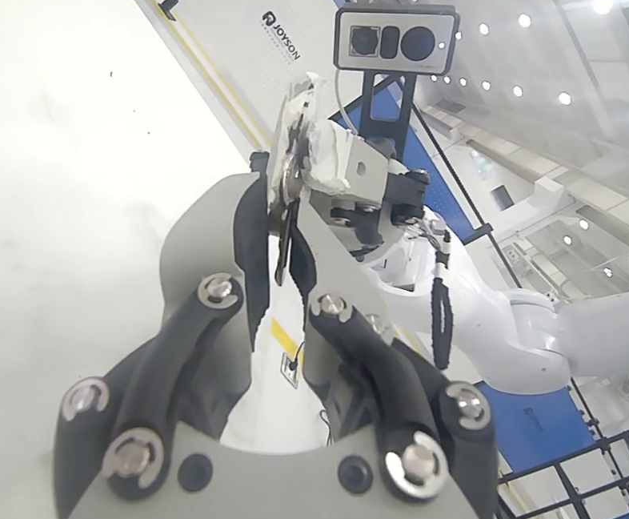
Operator: Of pixel [522, 459] and pixel [462, 215], is the latter farther from the camera?
A: No
B: Yes
Robot: A
Operator: Please determine how far apart pixel [522, 459] and pixel [48, 361] are.
A: 2.66 meters
B: 5.79 meters
C: 12.64 meters
Robot: B
Operator: Which is farther from the spot the photo was taken from, pixel [36, 500] or pixel [259, 52]?
A: pixel [259, 52]
B: pixel [36, 500]
Robot: A
Operator: Give the depth of pixel [607, 92] relative to the camera.
A: 2.35 meters
B: 1.07 meters
C: 5.16 meters
D: 0.49 meters
Robot: C
Operator: Can you tell how far pixel [48, 361] is from the camera?
A: 0.19 meters
B: 0.33 meters
Robot: A
Operator: How far from the camera would you say pixel [38, 285] is?
A: 0.03 meters
B: 0.11 meters
C: 0.20 meters
D: 0.06 meters
Robot: C
Operator: Kindly provide the distance between pixel [38, 285] and pixel [607, 92].
A: 23.07 meters
B: 6.88 meters
C: 12.59 meters
Robot: B
